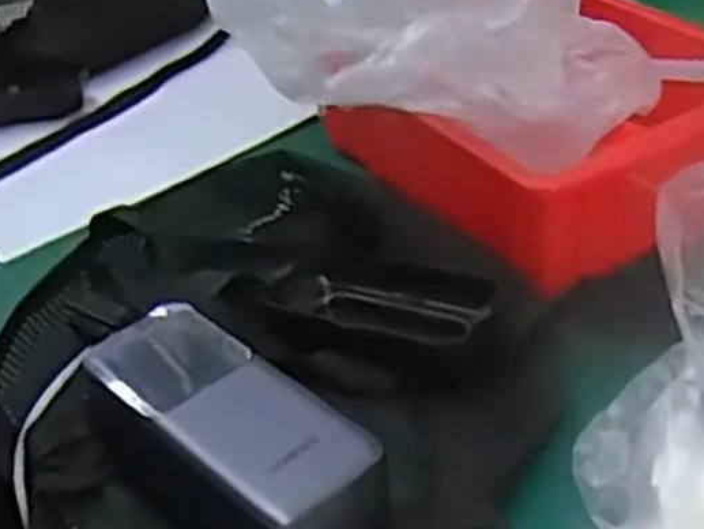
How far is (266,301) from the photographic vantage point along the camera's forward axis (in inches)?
19.93

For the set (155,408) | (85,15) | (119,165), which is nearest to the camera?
(155,408)

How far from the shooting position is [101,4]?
2.713 feet

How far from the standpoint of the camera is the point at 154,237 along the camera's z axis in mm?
524

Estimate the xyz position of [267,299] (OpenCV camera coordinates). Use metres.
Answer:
(-0.040, 0.016, 0.507)

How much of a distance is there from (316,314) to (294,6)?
0.15 m

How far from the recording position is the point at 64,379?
0.48 m

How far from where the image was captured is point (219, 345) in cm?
42.0

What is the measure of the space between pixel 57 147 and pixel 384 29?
32.6 cm

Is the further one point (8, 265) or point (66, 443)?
point (8, 265)

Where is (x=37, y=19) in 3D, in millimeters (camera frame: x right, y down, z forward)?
(-246, -191, 828)

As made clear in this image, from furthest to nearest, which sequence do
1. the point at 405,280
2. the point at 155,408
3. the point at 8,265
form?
the point at 8,265, the point at 405,280, the point at 155,408

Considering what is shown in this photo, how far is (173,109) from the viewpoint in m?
0.76

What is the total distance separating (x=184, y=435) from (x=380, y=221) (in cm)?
16.3

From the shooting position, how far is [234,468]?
0.38 metres

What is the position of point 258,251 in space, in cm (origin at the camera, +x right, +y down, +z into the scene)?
(-4.6, -0.6, 51.8)

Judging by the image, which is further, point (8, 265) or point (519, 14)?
point (8, 265)

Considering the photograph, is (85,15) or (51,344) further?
(85,15)

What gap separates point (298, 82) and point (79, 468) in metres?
0.18

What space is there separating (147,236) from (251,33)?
0.12 metres

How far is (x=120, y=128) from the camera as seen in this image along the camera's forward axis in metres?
0.74

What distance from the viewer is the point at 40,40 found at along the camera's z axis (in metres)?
0.79

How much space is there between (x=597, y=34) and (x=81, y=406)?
295 millimetres
